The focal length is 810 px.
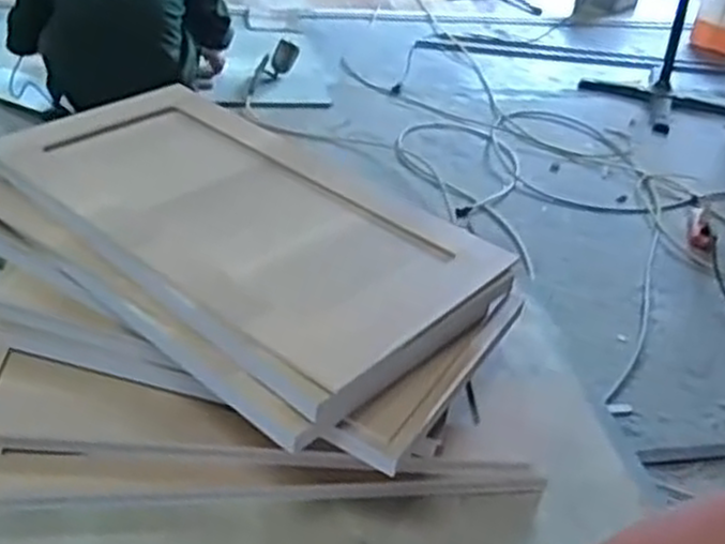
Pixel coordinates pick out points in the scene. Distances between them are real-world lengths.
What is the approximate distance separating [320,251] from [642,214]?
6.216ft

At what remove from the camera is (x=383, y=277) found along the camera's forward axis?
68.4cm

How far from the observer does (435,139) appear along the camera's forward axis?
8.791ft

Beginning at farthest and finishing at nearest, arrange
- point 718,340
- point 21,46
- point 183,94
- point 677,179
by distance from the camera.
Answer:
point 677,179, point 21,46, point 718,340, point 183,94

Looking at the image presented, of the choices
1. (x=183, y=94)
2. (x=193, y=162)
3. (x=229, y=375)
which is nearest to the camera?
(x=229, y=375)

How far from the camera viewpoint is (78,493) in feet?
2.068

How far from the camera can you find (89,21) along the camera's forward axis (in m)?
2.183

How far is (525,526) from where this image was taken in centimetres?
68.5

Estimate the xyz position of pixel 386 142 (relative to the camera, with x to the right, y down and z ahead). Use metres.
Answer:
(0.074, -0.411, 2.586)

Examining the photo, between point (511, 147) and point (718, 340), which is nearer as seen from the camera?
point (718, 340)

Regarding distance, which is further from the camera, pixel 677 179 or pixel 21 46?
pixel 677 179

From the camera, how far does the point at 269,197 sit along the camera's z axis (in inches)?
29.22

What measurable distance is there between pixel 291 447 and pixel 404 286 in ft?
0.595

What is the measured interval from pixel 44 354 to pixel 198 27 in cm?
174.1

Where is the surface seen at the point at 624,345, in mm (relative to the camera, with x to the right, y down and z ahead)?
(615, 172, 1934)

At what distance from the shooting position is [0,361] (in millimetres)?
698

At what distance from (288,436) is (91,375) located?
0.228m

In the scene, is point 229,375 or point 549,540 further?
point 549,540

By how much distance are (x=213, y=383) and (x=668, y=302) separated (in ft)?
5.683

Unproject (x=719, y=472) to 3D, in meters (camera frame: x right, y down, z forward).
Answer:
(0.693, 0.391, 1.610)

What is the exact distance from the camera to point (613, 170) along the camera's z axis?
8.433ft

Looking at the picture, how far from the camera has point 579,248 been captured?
7.229 ft

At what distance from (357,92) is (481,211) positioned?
2.722 feet
